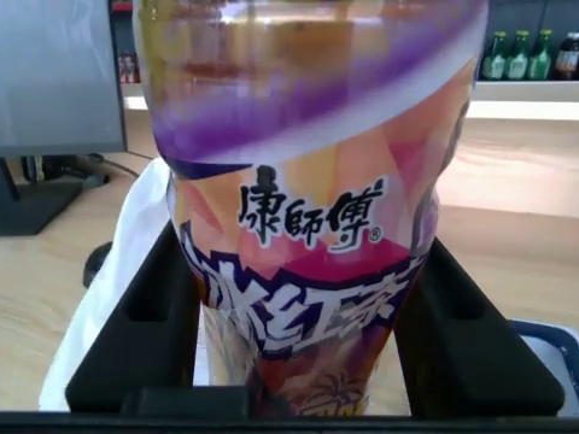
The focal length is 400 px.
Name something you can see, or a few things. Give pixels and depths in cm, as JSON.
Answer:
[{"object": "scanner", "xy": [560, 361], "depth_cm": 27.4}, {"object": "bottle", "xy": [314, 181], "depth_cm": 6.7}]

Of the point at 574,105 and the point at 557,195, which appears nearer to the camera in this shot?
the point at 574,105

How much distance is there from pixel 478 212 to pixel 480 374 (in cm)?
57.6

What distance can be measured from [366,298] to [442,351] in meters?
0.02

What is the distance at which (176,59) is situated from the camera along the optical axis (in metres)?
0.06

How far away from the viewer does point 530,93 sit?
1.588ft

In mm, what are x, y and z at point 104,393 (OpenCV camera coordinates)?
(-32, 30, 65)

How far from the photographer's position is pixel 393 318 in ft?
0.31

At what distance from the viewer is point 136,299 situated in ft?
0.28

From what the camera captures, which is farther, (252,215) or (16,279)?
(16,279)

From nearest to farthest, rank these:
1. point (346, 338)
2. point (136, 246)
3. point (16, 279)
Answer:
point (346, 338)
point (136, 246)
point (16, 279)

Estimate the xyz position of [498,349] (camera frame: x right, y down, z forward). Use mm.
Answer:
(39, 25, 78)

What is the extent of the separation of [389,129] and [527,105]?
0.47m

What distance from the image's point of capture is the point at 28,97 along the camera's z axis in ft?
1.84

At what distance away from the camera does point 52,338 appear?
1.247ft

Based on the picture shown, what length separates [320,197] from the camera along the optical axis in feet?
0.22

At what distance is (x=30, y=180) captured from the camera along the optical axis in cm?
72.4

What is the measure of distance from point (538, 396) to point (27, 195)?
782mm
